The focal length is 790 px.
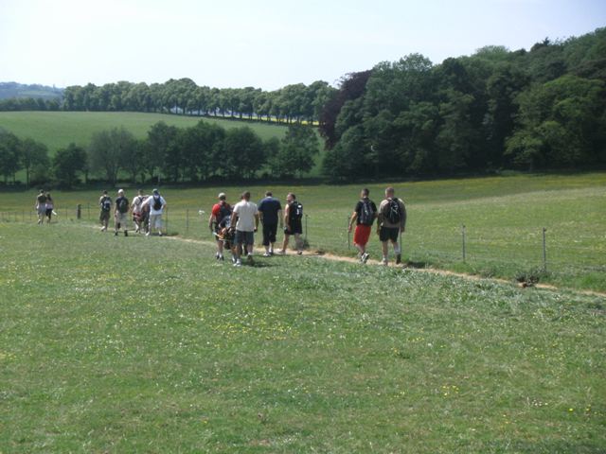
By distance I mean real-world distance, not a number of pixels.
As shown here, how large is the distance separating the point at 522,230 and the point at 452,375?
2653cm

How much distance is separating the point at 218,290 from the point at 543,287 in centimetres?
812

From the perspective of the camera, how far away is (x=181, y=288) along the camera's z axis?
17.8 m

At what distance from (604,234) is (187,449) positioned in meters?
27.9

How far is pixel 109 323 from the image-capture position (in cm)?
1423

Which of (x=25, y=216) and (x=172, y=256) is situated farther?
(x=25, y=216)

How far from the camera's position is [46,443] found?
8.33 metres

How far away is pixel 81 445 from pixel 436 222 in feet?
119

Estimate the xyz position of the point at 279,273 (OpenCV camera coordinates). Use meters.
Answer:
(-0.60, 1.21, 20.34)

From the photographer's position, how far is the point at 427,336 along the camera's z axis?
1312cm

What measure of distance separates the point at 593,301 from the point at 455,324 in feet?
14.6

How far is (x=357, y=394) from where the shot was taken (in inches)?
389

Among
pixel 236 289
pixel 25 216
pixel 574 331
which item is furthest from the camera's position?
pixel 25 216

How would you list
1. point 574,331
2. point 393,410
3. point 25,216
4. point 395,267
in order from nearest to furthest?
1. point 393,410
2. point 574,331
3. point 395,267
4. point 25,216

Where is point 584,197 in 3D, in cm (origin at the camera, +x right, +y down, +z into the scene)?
(1892, -200, 5278)

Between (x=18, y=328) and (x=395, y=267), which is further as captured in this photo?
(x=395, y=267)

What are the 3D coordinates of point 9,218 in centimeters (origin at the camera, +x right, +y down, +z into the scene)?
(-2411, -74, 6462)

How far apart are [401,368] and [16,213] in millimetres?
71755

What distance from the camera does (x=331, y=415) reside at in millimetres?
9156

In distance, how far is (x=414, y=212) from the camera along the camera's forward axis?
52312 mm

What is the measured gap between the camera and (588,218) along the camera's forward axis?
128 feet

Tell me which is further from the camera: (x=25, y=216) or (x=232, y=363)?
(x=25, y=216)

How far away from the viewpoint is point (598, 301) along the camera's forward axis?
1680 cm
